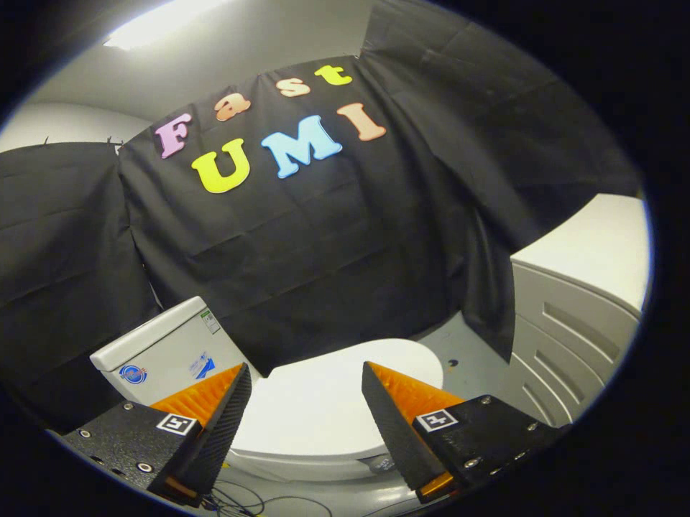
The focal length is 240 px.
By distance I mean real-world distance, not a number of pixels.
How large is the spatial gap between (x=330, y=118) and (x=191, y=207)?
3.257 ft

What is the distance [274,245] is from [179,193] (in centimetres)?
66.8

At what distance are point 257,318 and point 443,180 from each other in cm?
128.8

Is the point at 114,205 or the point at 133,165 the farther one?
the point at 133,165

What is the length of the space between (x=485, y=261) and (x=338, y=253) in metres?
0.736

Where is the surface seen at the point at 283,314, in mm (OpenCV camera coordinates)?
(-310, 329, 1147)

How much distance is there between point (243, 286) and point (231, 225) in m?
0.368

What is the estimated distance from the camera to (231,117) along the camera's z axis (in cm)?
110.9

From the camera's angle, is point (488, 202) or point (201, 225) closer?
point (488, 202)

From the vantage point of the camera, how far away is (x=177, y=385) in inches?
12.55

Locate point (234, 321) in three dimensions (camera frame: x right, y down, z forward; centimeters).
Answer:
(-57.1, 38.0, 109.8)

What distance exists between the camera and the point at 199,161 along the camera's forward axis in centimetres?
106.8

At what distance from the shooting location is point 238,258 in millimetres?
1103

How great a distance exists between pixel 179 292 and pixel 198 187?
2.223 feet

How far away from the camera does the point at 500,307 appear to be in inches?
35.70

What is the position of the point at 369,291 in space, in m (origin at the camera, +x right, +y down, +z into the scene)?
(0.132, 0.193, 1.211)

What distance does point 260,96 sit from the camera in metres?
1.127

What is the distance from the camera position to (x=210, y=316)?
0.534 m

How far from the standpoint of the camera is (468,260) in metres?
1.135

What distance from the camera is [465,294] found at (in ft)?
3.919
